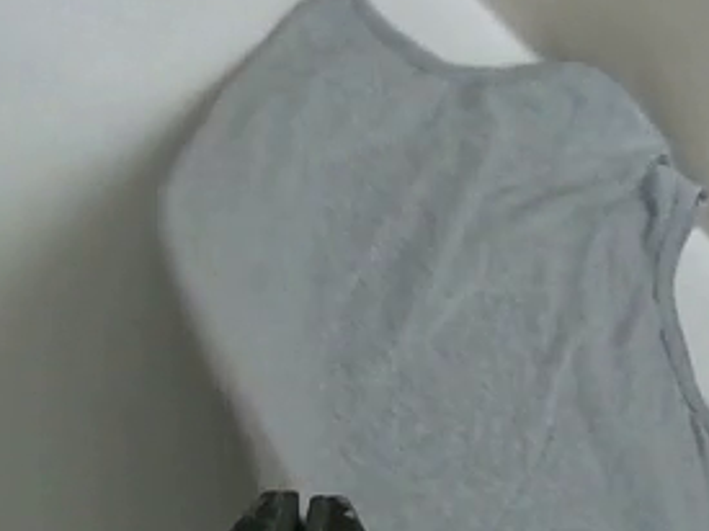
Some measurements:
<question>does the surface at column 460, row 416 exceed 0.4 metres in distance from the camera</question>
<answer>Yep.</answer>
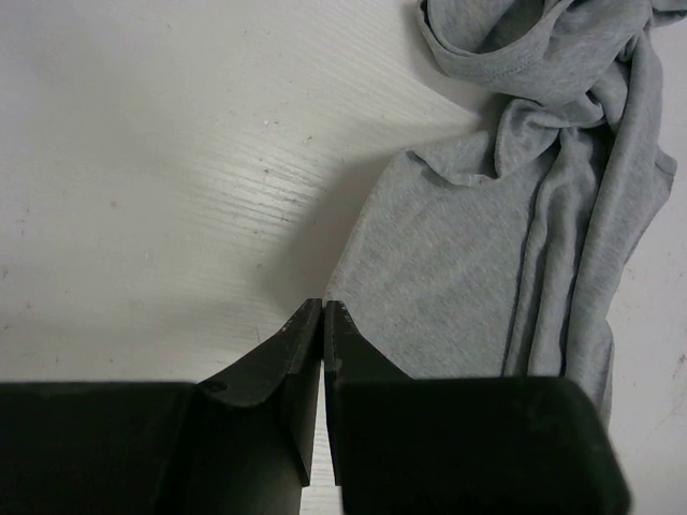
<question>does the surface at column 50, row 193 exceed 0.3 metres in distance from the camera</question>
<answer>Nope.</answer>
